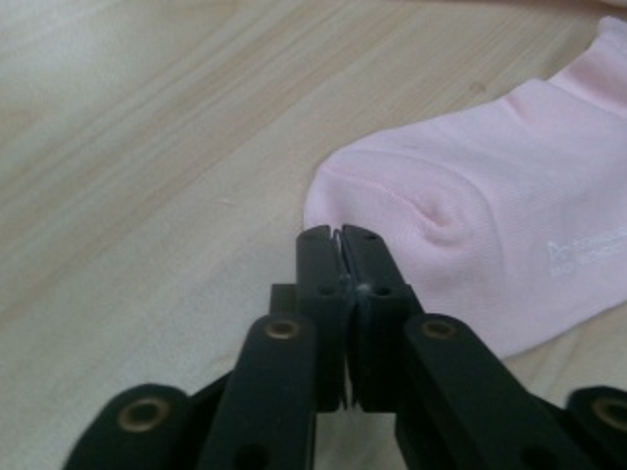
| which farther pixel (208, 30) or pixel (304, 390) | pixel (208, 30) |
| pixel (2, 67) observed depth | 0.13 m |
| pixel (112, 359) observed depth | 0.10 m |
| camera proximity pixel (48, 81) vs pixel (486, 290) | pixel (486, 290) |
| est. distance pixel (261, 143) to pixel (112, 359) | 0.07 m |
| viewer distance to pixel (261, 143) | 0.13 m |
